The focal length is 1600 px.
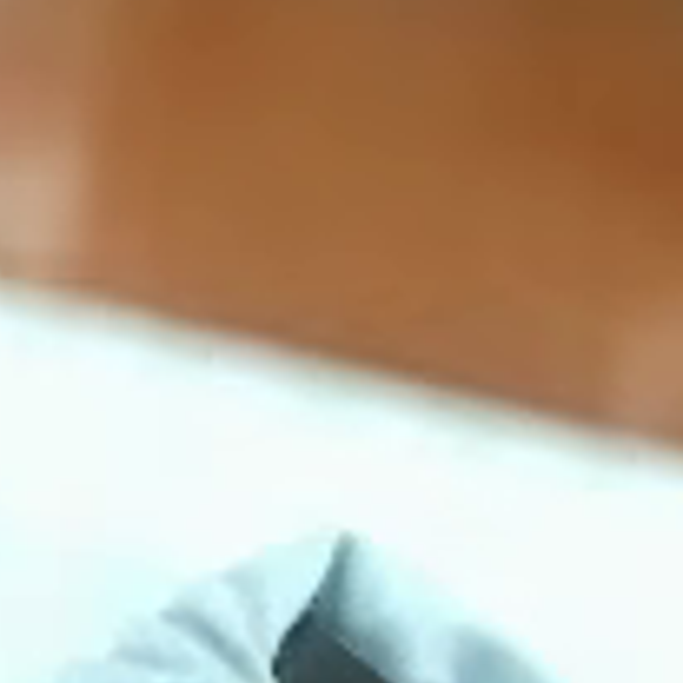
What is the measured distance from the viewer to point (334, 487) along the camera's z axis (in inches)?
31.50

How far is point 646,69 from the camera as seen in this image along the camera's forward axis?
3.725 ft

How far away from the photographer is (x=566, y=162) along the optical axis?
1037mm

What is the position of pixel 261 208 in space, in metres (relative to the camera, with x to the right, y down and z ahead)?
(-0.047, -0.078, 0.943)

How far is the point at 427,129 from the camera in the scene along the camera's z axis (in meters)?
1.031

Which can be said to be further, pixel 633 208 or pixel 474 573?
pixel 633 208

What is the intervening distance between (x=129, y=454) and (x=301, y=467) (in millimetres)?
87

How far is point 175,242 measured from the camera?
0.906 m

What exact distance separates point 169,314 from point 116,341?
0.124 ft

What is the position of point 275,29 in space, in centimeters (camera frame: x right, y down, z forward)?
(-4.5, -20.8, 107.4)

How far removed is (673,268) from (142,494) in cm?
38.6

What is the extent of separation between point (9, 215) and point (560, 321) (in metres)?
0.320

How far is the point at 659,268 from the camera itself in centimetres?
98.2

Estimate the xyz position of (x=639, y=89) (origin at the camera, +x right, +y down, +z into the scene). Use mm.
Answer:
(204, -173, 1114)

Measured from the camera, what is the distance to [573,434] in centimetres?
86.4

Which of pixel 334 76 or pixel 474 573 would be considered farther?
pixel 334 76

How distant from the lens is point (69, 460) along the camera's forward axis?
0.776 metres

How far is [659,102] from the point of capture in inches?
43.67

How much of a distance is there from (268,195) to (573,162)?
8.36 inches

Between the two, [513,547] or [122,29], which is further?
[122,29]

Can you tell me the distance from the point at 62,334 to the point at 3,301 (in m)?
0.039
